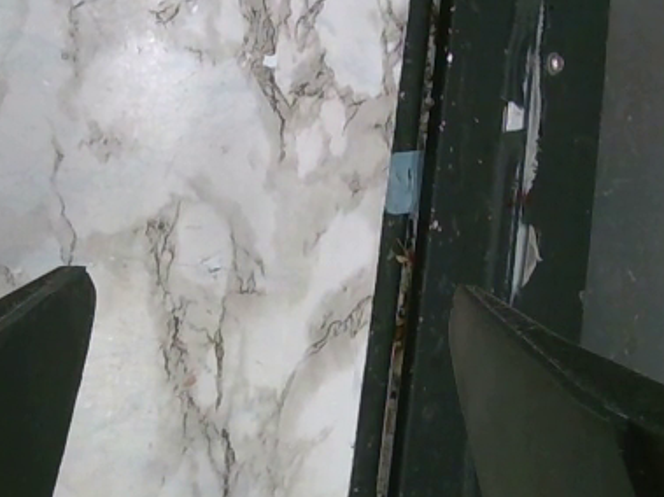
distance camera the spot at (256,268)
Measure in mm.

304 mm.

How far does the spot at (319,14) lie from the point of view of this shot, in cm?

It's 31.5 cm away.

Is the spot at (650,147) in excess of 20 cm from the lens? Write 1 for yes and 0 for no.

1

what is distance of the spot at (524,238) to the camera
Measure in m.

0.393 m from the camera.

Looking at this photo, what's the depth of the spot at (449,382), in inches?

The depth is 14.6 in.

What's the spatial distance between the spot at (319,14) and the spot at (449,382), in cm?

20.0 cm

